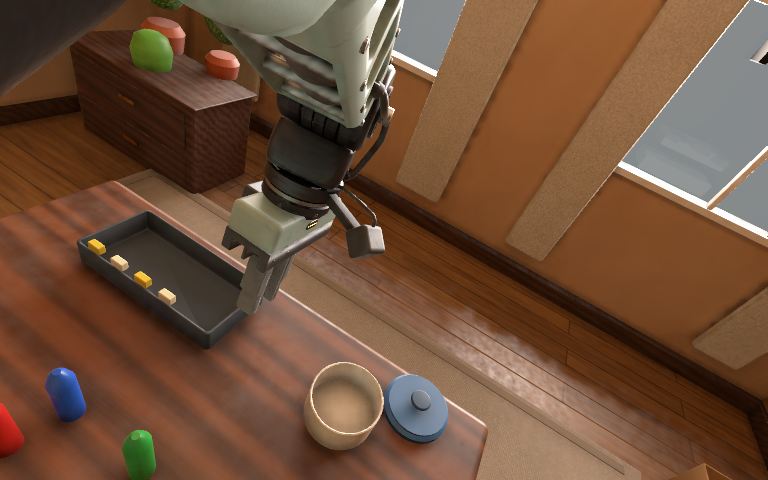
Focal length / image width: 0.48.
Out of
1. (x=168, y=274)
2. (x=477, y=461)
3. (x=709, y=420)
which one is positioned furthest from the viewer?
(x=709, y=420)

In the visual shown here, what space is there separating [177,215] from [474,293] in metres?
1.576

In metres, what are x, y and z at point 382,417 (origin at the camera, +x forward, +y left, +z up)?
(0.601, 0.002, -0.279)

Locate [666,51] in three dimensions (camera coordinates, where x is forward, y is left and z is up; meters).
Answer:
(1.530, -1.131, 0.755)

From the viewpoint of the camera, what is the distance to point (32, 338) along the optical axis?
0.529 meters

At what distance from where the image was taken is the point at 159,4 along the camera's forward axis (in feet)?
6.024

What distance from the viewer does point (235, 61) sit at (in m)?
1.977

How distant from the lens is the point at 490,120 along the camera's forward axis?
79.27 inches

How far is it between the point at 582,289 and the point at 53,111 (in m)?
3.145

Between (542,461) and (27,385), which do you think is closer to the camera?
(27,385)

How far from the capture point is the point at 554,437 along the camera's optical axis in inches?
61.69

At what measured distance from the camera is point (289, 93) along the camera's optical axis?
0.251m

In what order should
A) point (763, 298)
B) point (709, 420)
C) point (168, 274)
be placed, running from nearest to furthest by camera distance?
point (168, 274), point (763, 298), point (709, 420)

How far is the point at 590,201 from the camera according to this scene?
1.982 m

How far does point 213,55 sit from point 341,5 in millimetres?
2206

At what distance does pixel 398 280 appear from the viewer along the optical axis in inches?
79.02

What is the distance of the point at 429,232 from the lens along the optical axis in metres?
2.430

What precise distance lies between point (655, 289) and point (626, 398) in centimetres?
59.8

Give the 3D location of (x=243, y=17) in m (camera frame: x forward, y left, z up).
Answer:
(0.061, 0.022, 0.035)

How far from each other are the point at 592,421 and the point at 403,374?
1496 mm

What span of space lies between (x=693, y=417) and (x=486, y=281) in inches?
47.53

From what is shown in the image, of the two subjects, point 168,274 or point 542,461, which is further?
point 542,461

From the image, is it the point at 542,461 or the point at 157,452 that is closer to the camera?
the point at 157,452
